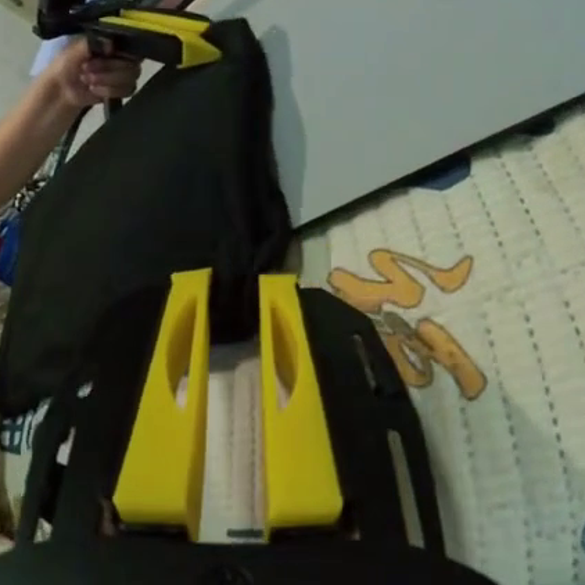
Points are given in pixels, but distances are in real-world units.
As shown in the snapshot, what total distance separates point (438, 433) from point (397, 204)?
122 millimetres

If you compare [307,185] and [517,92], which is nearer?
[517,92]

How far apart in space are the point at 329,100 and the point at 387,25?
83mm

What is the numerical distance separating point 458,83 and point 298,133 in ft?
0.38

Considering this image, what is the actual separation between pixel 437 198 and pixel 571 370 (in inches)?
4.28

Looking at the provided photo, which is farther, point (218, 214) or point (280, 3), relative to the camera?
point (280, 3)

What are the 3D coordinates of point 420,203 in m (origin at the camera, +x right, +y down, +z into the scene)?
(0.071, -0.048, 0.206)

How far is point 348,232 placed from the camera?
22.6 cm

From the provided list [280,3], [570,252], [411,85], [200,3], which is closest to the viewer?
[570,252]

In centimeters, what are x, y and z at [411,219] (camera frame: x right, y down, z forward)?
(6.4, -3.8, 20.6)

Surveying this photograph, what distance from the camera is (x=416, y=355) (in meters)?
0.18

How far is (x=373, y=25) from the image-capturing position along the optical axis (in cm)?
26.8

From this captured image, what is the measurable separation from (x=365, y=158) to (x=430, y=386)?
134 mm

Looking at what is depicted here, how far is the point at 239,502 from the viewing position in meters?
0.19

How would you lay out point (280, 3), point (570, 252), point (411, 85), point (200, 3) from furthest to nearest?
point (200, 3)
point (280, 3)
point (411, 85)
point (570, 252)

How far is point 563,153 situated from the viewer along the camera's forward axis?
0.548 ft

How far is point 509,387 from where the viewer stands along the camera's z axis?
0.490 ft

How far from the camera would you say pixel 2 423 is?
437 millimetres

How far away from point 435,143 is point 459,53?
0.244 ft

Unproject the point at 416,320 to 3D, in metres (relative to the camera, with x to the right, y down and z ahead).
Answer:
(0.060, 0.013, 0.185)

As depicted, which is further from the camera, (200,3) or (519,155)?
(200,3)

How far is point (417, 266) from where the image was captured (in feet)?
0.64

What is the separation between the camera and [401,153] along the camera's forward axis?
21.3 cm
